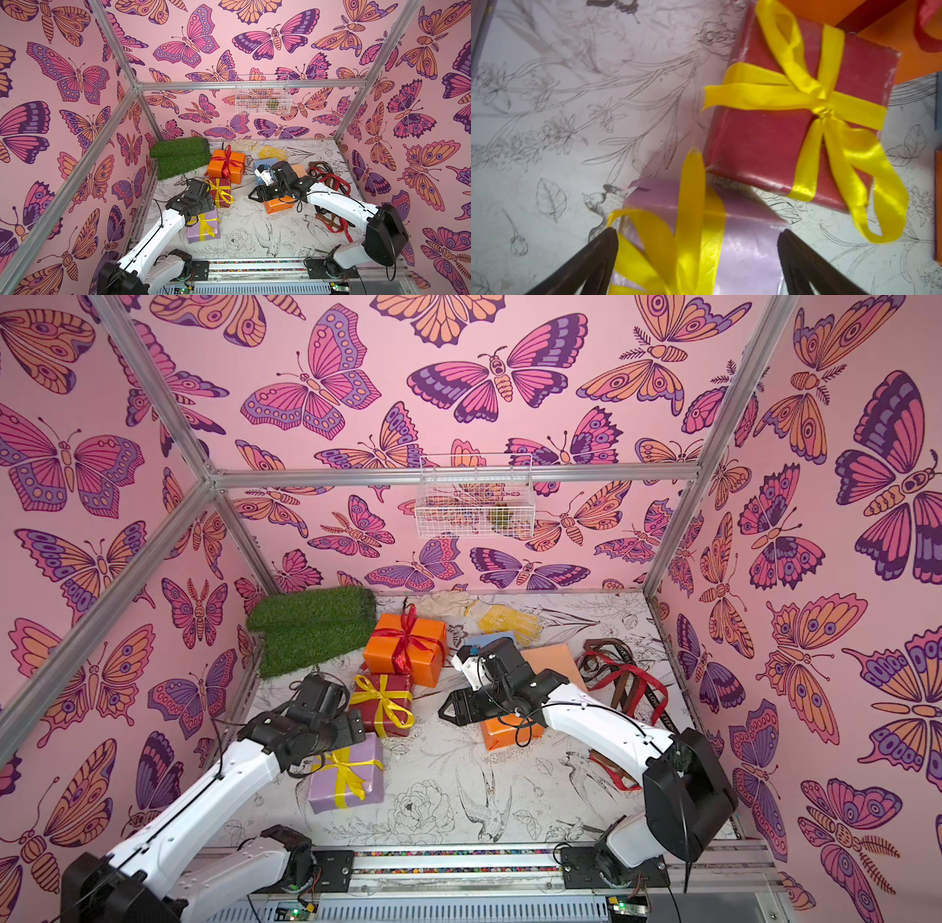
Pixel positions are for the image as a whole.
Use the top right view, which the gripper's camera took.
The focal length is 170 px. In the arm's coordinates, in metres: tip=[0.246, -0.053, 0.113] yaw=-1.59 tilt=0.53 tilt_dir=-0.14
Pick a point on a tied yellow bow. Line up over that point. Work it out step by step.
Tied yellow bow: at (825, 107)
Going straight down, the gripper lands at: (696, 221)
Gap right in the picture ~ 0.096 m
Gap up in the picture ~ 0.078 m
Picture right, in the arm's axes = (cos(yaw), sin(yaw)) = (cos(-1.59), sin(-1.59)) = (-0.019, -1.000)
Picture up, in the arm's axes = (-sin(yaw), cos(yaw)) = (1.000, -0.019)
Move = gap right * picture right + gap up * picture up = 0.096 * (-0.019, -1.000) + 0.078 * (1.000, -0.019) = (0.076, -0.097) m
Goal = tip + move = (0.246, -0.053) + (0.076, -0.097) = (0.322, -0.150) m
Distance to move = sqrt(0.076**2 + (-0.097)**2) = 0.123 m
Lined up to begin with (within 0.02 m)? 0.123 >= 0.02, so no
